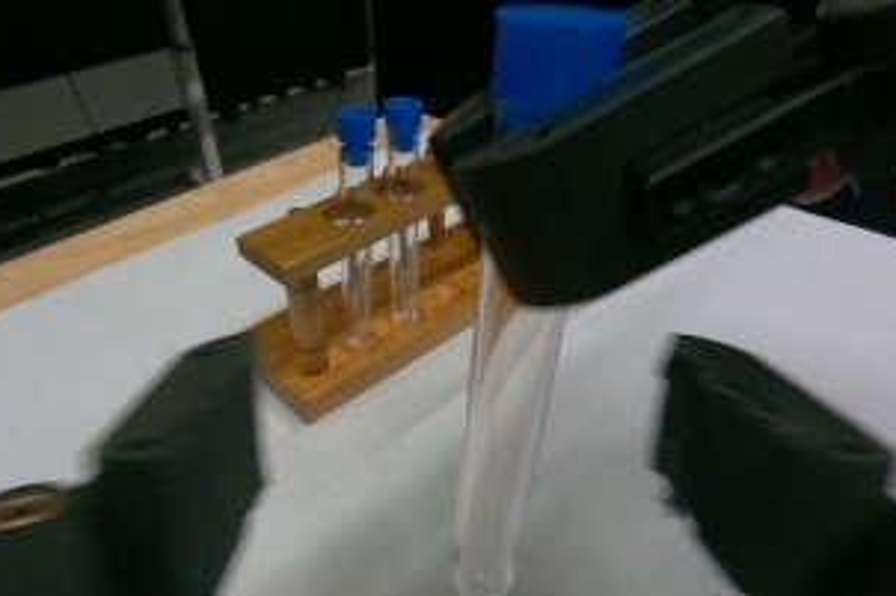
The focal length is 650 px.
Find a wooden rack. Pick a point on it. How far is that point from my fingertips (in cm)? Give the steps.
Where the fingertips would meet: at (455, 399), depth ≈ 11.4 cm
Wooden rack: at (315, 372), depth ≈ 30.3 cm
Ahead = object depth - fingertip depth = 30.3 - 11.4 = 18.9 cm
Right of the fingertips ≈ -4.9 cm
Down from the fingertips ≈ -0.1 cm
Straight-line distance = √(ahead² + right² + down²) = √(18.9² + (-4.9)² + (-0.1)²) = 19.5 cm
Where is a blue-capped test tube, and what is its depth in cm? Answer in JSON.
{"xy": [559, 42], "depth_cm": 7.8}
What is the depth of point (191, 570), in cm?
7.4
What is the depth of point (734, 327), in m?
0.34
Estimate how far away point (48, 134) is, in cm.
155.8
